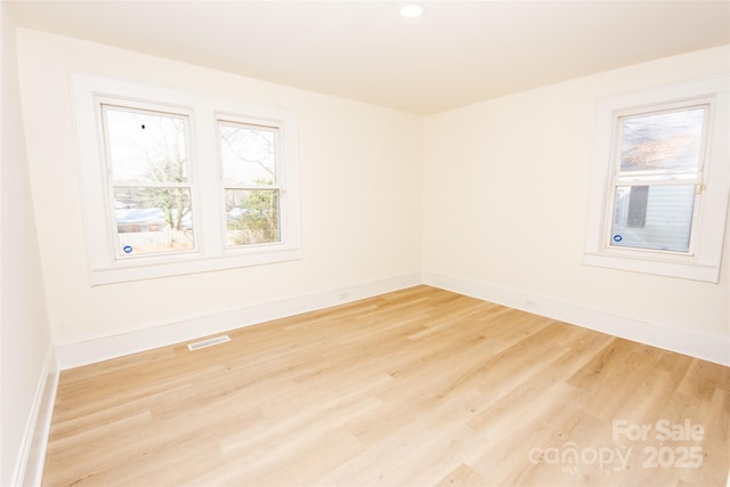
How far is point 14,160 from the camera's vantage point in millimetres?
1974

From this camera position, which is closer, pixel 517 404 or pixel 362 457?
pixel 362 457

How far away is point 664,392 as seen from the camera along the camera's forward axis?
2311 millimetres

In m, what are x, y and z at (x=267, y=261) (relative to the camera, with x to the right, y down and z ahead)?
(-1.03, 0.19, 3.62)

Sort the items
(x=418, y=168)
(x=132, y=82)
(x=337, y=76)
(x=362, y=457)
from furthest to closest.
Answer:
(x=418, y=168), (x=337, y=76), (x=132, y=82), (x=362, y=457)

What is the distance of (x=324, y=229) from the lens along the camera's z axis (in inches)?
159

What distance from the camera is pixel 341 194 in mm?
4148

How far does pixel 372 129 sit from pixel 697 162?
3152 millimetres

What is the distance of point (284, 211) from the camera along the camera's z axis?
374 centimetres

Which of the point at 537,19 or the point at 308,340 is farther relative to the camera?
the point at 308,340

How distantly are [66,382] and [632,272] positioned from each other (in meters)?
4.72

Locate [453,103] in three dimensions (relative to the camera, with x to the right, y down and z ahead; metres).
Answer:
(1.08, -1.72, 4.18)

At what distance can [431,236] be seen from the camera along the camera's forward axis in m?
5.02

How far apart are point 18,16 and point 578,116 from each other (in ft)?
14.7

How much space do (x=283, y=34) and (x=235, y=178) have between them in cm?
147

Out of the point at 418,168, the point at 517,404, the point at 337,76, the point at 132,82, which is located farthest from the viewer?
the point at 418,168

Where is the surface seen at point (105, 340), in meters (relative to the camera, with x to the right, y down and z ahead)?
(-2.11, 0.79, 2.78)

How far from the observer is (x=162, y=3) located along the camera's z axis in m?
2.06

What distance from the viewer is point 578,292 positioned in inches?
138

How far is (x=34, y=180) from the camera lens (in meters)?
2.44

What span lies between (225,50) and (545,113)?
314cm

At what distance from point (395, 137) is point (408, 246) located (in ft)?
5.06
